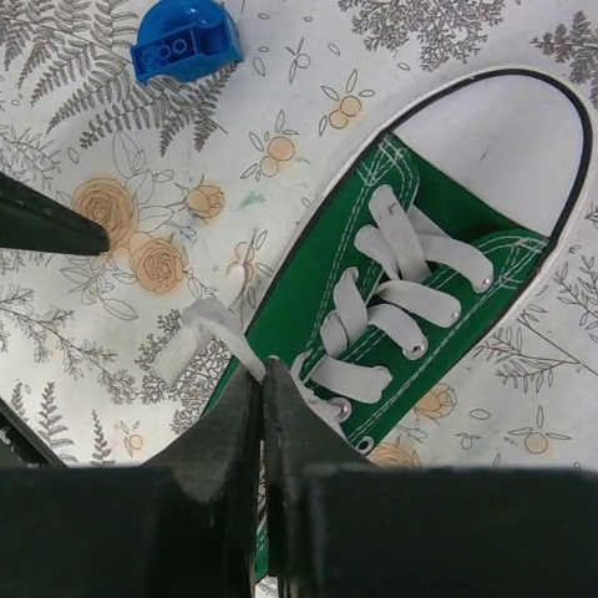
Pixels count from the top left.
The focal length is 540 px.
Based on this wrist cam shot, is the shoe at [416, 261] left of where the TCP is now?
Answer: no
Figure out the distance from the fingertips to the blue block at [185, 46]. No need to be exact.
Answer: 17cm
What is the remaining forward travel for the fingers to reach the shoe at [416, 261]? No need to be exact.
Answer: 5cm
